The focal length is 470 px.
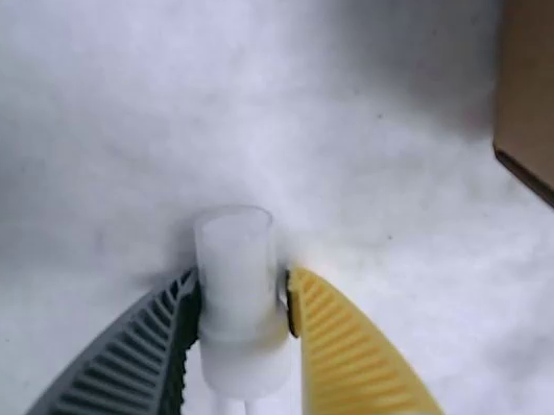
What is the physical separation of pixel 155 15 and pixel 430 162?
0.072 meters

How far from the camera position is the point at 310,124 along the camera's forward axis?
0.362 feet

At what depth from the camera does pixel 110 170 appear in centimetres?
11.1

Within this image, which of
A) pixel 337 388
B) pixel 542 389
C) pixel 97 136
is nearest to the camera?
pixel 337 388

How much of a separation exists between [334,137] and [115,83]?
0.168 ft

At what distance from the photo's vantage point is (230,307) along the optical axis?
0.367 ft

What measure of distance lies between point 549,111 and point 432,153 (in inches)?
1.13

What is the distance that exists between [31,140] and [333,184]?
0.072m

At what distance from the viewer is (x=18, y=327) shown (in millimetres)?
127

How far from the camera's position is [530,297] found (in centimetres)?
13.7

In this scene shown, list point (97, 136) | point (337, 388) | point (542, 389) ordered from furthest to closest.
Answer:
point (542, 389)
point (97, 136)
point (337, 388)

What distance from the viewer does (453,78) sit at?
108mm

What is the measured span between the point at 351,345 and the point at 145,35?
0.252 ft

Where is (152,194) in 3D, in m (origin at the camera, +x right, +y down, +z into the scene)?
(-0.030, -0.003, 0.114)

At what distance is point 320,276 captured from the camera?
127 millimetres

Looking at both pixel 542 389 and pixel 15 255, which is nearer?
pixel 15 255

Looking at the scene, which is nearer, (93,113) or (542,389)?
(93,113)

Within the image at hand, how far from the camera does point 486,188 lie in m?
0.121

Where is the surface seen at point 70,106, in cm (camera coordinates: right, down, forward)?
(-4.6, -2.2, 10.4)

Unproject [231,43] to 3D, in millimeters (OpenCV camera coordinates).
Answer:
(-10, -35, 101)

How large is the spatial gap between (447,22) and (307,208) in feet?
0.169

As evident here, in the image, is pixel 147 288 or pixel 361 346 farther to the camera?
pixel 147 288

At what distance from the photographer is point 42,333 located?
0.422 feet
